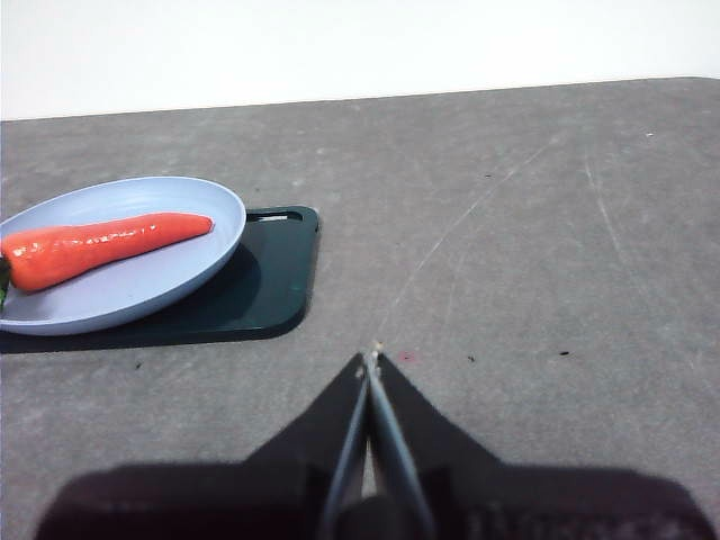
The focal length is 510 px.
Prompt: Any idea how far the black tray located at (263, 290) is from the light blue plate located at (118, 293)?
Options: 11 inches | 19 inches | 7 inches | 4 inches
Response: 4 inches

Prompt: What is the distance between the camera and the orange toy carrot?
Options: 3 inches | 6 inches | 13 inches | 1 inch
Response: 13 inches

